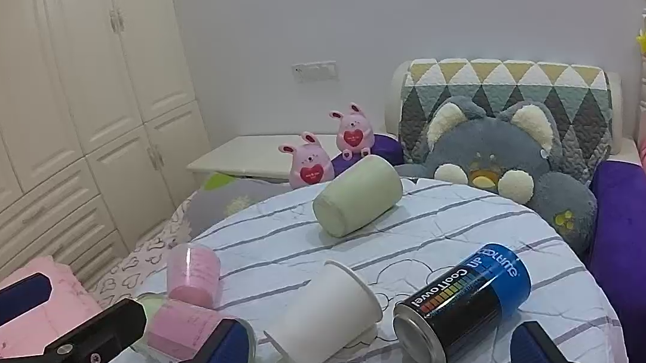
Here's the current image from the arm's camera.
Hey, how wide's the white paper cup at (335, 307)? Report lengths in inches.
2.4

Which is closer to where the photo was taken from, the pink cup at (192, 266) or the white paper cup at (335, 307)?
white paper cup

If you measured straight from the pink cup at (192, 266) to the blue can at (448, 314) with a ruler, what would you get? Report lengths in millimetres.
284

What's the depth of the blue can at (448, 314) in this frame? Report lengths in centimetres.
26.5

